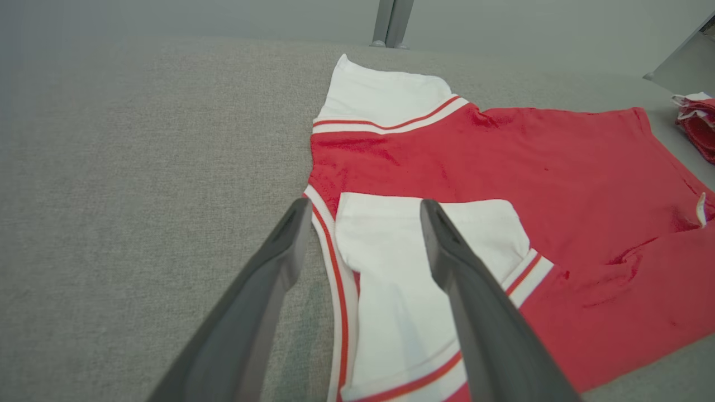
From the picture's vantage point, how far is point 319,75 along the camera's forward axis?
0.946ft

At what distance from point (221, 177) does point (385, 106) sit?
0.160 m

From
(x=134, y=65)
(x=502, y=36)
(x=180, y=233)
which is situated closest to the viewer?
(x=180, y=233)

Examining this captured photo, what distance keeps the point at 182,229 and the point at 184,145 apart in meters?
0.074

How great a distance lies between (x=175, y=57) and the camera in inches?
10.90

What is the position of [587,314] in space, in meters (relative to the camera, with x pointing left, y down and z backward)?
(-0.157, 0.084, -0.179)

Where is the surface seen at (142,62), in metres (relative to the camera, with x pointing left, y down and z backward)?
(0.219, -0.131, -0.264)

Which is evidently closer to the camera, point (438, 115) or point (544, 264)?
point (544, 264)

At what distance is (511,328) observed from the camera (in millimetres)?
63

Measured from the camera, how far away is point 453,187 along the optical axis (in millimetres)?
217

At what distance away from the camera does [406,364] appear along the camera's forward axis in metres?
0.148

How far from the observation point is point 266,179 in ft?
0.654

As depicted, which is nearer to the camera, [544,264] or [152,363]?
[152,363]

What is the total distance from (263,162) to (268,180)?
17mm

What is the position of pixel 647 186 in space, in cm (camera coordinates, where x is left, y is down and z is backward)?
(-29.1, -0.5, -26.0)

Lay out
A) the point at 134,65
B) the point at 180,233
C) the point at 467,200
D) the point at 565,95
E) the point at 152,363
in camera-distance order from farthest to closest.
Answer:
the point at 565,95
the point at 134,65
the point at 467,200
the point at 180,233
the point at 152,363

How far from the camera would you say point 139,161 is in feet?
0.636

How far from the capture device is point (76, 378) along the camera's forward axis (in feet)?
0.402

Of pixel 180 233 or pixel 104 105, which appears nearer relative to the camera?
pixel 180 233

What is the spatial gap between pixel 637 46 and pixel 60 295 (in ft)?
4.301

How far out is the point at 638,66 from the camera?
33.36 inches

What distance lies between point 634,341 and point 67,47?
1.891 feet

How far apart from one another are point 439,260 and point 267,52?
314mm
